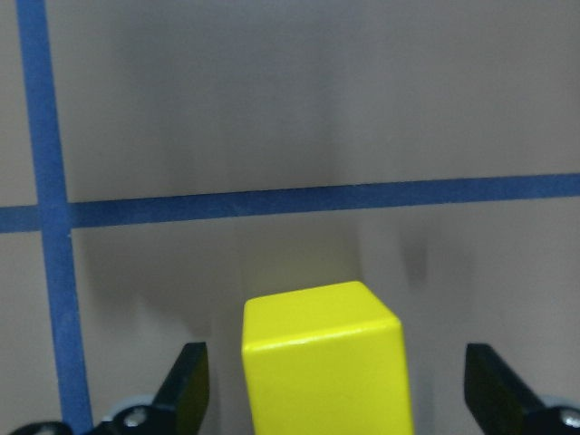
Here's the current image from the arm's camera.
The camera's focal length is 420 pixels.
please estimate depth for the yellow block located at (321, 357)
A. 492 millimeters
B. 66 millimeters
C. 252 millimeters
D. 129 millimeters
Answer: D
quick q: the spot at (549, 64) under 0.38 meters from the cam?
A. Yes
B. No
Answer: A
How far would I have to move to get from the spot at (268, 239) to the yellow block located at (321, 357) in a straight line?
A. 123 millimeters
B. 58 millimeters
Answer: B
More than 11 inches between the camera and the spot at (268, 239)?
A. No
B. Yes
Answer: A
